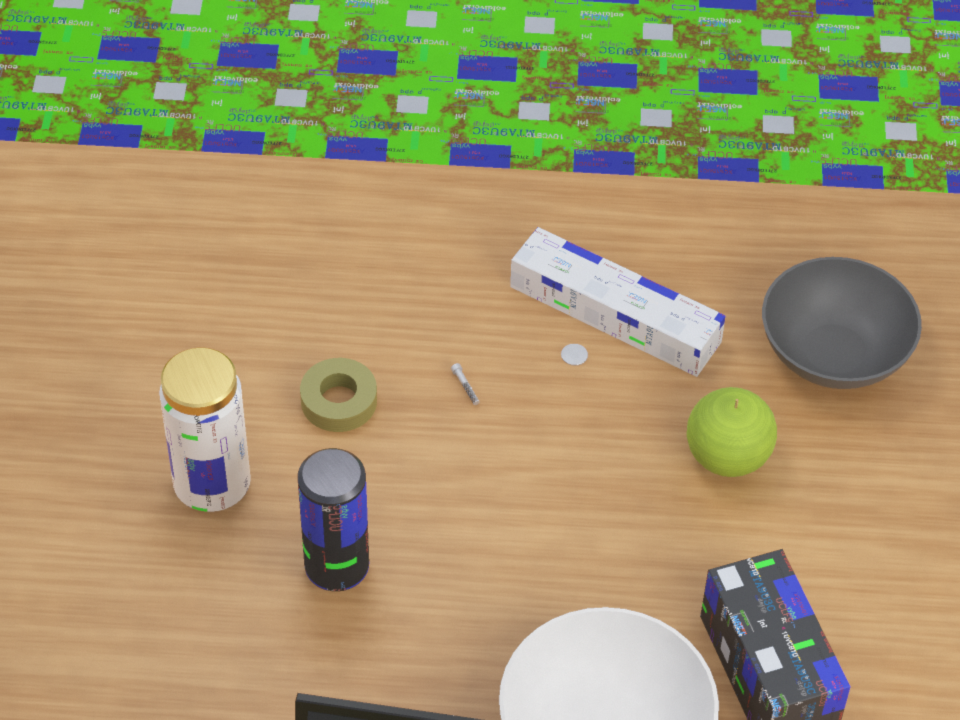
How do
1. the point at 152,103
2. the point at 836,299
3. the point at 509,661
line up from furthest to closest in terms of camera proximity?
1. the point at 152,103
2. the point at 836,299
3. the point at 509,661

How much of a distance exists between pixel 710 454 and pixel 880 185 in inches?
45.60

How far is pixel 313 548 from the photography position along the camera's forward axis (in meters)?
1.894

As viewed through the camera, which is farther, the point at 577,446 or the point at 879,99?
the point at 879,99

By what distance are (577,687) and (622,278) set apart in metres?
0.396

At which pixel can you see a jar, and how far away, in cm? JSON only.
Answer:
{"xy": [205, 429], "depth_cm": 188.7}

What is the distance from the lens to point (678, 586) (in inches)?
76.66

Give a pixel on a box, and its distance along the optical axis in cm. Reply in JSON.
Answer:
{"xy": [772, 641], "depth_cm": 183.3}

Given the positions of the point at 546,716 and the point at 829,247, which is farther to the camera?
the point at 829,247

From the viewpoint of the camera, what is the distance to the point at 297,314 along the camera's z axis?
6.938 feet

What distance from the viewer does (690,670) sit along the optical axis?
186.2 centimetres

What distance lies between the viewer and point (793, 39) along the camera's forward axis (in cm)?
320.4

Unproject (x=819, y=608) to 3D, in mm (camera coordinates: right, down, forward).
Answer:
(276, 202, 1936)

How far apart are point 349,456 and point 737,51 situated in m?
1.487

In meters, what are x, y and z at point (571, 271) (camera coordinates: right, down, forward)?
(0.081, -0.078, 2.099)

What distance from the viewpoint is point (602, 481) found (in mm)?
2010

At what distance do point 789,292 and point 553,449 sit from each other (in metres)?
0.261

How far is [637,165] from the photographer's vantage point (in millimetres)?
3060

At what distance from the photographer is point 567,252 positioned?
2113mm
